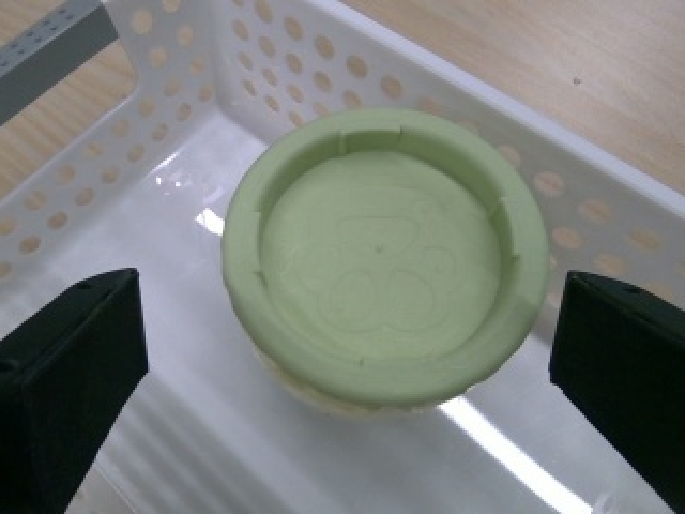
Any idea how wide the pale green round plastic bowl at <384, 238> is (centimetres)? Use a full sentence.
Width-wise, the pale green round plastic bowl at <384, 238> comes in at 7.7 centimetres.
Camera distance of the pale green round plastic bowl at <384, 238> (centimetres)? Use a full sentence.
The z-distance from the camera to the pale green round plastic bowl at <384, 238> is 12.2 centimetres.
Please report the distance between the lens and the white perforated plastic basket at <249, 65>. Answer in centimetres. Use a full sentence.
The estimated depth of the white perforated plastic basket at <249, 65> from the camera is 19.7 centimetres.
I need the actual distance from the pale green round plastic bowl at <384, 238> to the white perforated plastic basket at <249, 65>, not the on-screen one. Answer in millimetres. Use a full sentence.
The pale green round plastic bowl at <384, 238> and the white perforated plastic basket at <249, 65> are 115 millimetres apart.
